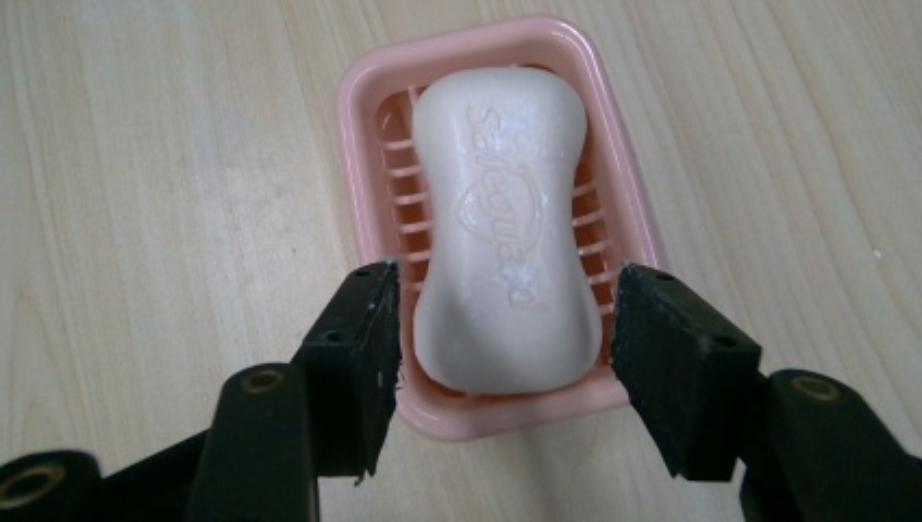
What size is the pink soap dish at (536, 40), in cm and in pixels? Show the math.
True span ≈ 11.9 cm
Opposite edges: (461, 30), (547, 421)
Span in pixels = √((547 - 461)² + (421 - 30)²) = 400 px
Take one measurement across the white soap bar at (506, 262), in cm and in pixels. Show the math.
True span ≈ 8.7 cm
Opposite edges: (506, 68), (506, 392)
Span in pixels = 392 - 68 = 324 px
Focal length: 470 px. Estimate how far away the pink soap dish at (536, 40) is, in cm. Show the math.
Distance = focal length · true span / span in pixels = 470 · 11.9 / 400 = 14.0 cm
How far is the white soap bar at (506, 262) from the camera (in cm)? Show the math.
Distance = focal length · true span / span in pixels = 470 · 8.7 / 324 = 12.6 cm
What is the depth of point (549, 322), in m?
0.118
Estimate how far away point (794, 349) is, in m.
0.160
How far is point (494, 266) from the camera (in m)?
0.119
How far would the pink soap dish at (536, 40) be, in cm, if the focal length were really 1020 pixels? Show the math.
Distance = focal length · true span / span in pixels = 1020 · 11.9 / 400 = 30.3 cm
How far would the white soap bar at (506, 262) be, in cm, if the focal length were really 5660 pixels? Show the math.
Distance = focal length · true span / span in pixels = 5660 · 8.7 / 324 = 152.0 cm
